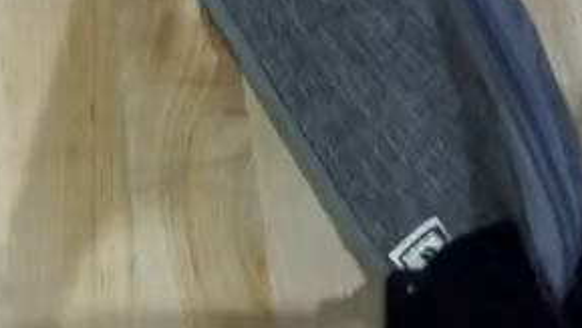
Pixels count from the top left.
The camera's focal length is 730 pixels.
Looking through the camera, point 73,161 is about 28.1 cm away.
Measured from the camera, point 462,33 is 20.2 cm away.
The depth of point 93,180 is 27.8 cm.
